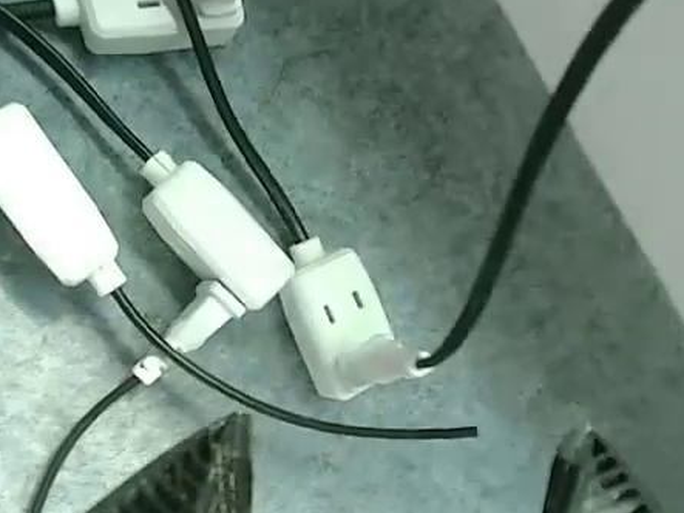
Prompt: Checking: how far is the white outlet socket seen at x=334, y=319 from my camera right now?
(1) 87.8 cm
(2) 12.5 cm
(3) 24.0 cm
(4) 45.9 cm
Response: (3)

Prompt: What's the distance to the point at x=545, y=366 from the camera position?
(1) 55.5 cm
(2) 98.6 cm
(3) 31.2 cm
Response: (3)

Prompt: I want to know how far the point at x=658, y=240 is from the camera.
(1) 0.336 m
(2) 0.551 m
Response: (1)

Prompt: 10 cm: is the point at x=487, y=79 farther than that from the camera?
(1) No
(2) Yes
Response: (2)

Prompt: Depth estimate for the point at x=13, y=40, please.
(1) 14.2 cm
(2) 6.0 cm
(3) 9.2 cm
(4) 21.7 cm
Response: (4)

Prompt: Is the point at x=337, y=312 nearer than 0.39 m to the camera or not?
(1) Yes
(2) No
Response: (1)

